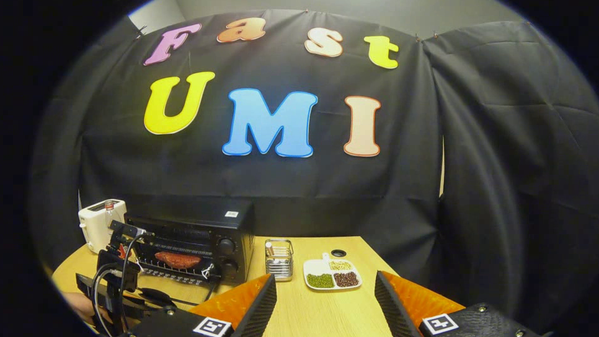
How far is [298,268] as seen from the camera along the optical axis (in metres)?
0.509

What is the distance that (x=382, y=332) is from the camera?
232 mm

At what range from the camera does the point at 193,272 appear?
1.242 ft

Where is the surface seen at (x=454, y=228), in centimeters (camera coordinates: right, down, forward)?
(64.6, 26.8, 61.5)

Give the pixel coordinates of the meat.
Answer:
(177, 259)

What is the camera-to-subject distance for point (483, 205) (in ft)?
1.646

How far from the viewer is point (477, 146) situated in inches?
22.18

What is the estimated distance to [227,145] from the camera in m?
0.727

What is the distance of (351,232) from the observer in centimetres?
76.9

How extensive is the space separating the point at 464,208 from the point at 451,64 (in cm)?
81.8

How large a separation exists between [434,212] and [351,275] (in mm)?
571

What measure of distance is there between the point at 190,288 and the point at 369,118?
2.993ft

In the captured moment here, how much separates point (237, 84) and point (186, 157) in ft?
1.271

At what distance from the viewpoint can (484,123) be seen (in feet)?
1.743

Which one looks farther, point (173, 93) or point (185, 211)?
point (173, 93)

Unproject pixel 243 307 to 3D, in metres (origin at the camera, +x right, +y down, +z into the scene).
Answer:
(-0.035, 0.086, 0.083)

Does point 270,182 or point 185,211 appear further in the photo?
point 270,182
